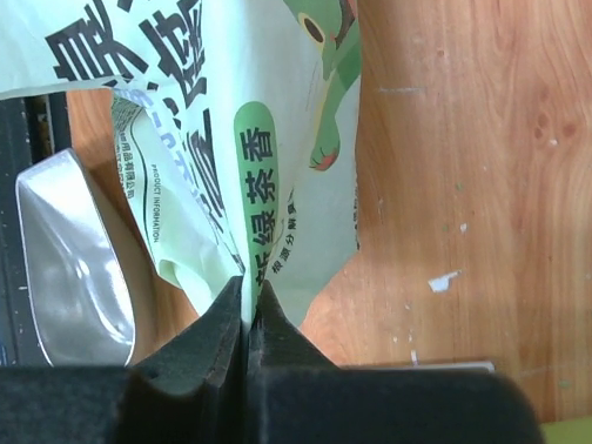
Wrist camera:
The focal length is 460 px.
**Question:** Which is nearer to us in this shot, the point at (134,85) or the point at (415,345)? Tell me briefly.
**Answer:** Should be the point at (134,85).

**Question:** Is the distance from the camera to the point at (270,293) greater than the distance to the point at (74,212)? Write 1 for yes and 0 for no.
**Answer:** 0

**Question:** Find the distance between the point at (493,223) and the camera. Answer in cm. Tell me briefly.
**Answer:** Estimated at 21cm.

**Question:** What's the distance from my viewpoint to the point at (527,18) (cm)? Tell me briefly.
**Answer:** Roughly 20cm from the viewpoint.

